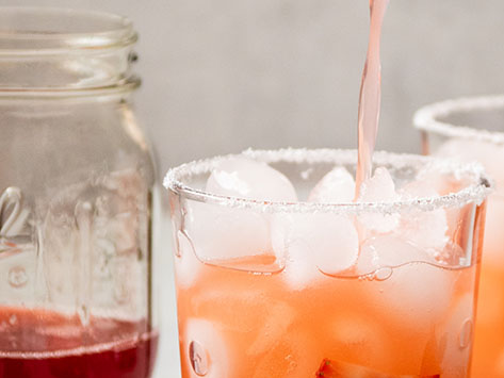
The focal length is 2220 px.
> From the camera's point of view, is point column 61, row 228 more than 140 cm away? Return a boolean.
false
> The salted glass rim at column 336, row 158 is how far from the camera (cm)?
64.7
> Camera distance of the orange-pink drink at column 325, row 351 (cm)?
58.0
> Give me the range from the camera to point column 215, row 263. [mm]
592
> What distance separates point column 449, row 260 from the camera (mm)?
597
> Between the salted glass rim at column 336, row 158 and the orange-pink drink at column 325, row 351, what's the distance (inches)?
3.3
